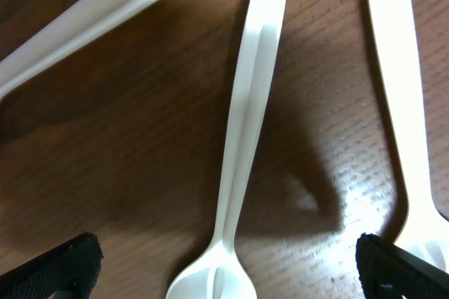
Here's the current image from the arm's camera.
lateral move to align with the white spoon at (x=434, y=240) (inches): right by 3.2
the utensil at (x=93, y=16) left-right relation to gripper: left
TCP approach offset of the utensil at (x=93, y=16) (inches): 0.9
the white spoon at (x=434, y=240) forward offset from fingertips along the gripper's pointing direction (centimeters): 0.7
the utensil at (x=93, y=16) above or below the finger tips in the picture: above
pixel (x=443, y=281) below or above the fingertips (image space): below
